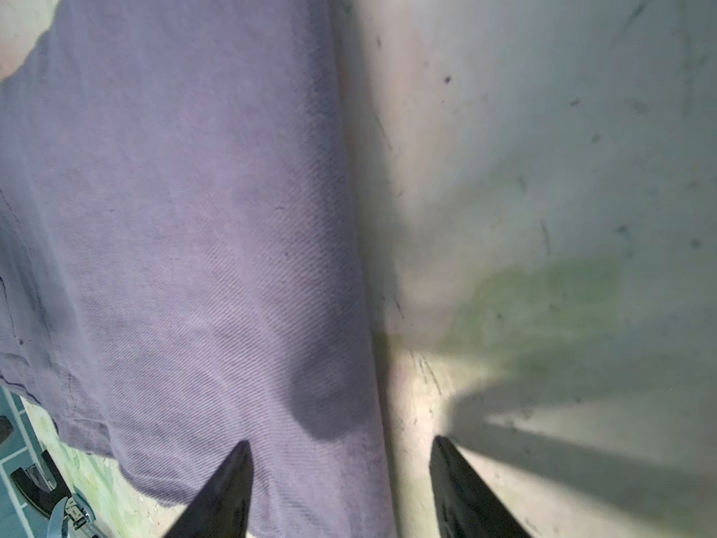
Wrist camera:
What's the depth of the point at 619,397 in this frame?
7.7 cm
Which is farther away in this picture, the point at 35,210 or the point at 254,360?
The point at 35,210
The point at 147,218 nearer to the lens than the point at 549,253? Yes or no?
No
Is the point at 589,394 less than 20 cm away from where the picture was taken? Yes or no?
Yes
How far back from the lens is the point at 421,315?
9.6 cm
